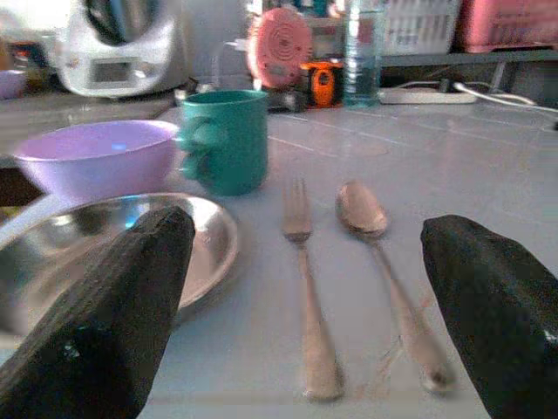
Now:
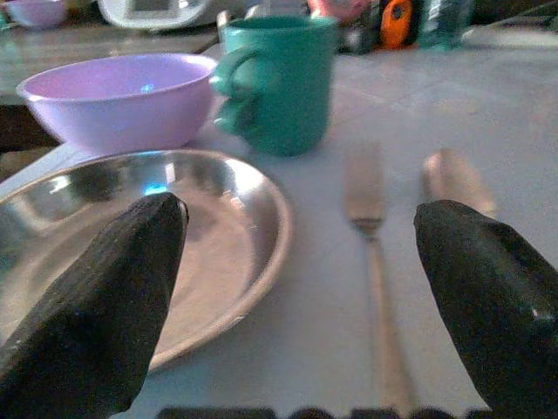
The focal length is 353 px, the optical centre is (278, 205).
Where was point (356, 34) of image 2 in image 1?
[292, 97]
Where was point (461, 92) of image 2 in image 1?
[374, 140]
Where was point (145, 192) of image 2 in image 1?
[126, 226]
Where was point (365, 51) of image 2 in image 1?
[300, 109]
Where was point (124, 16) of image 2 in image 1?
[86, 86]
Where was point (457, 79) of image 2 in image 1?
[371, 130]
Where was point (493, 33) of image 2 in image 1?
[400, 93]
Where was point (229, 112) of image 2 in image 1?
[189, 163]
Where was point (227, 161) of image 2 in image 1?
[189, 198]
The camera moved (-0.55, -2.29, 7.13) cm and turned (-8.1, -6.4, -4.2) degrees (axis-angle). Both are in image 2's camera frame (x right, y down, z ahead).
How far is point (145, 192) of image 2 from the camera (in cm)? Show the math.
Match in image 1: (126, 226)
Lens distortion: small
With the camera's turn undone = (126, 226) rotated by (8.1, 6.4, 4.2) degrees = (171, 167)
Shift in x = 171 - 145 = 26 px
Pixels from centre = 171 - 278 = -107 px
Depth = (focal length * move right - pixels from centre * move ahead) / shift = (353 * (-0.55) - (-107) * 7.13) / 26 = (-194.15 - (-762.91)) / 26 = 568.76 / 26 = 21.9 cm
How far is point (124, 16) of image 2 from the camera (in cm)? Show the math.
Match in image 1: (86, 86)
Lens distortion: small
With the camera's turn undone = (86, 86) rotated by (8.1, 6.4, 4.2) degrees = (135, 23)
Shift in x = 135 - 124 = 11 px
Pixels from centre = 135 - 278 = -143 px
Depth = (focal length * move right - pixels from centre * move ahead) / shift = (353 * (-0.55) - (-143) * 7.13) / 11 = (-194.15 - (-1019.59)) / 11 = 825.44 / 11 = 75.0 cm
